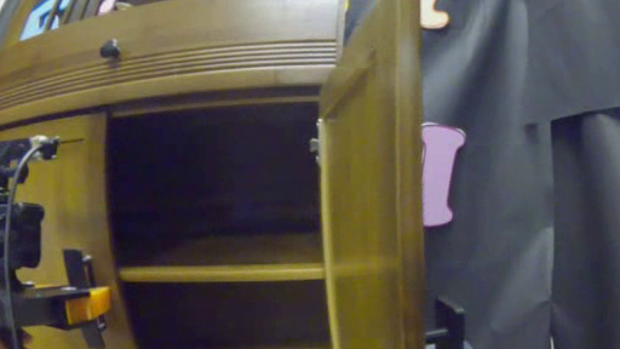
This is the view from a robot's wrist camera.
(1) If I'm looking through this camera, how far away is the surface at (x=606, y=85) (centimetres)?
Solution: 69.6 cm
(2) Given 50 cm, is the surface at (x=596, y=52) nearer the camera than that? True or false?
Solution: False
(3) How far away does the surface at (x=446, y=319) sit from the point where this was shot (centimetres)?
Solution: 21.6 cm
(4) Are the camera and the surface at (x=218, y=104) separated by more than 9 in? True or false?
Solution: True
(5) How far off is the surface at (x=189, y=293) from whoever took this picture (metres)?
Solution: 0.899 m
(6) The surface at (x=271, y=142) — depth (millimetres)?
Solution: 844 mm
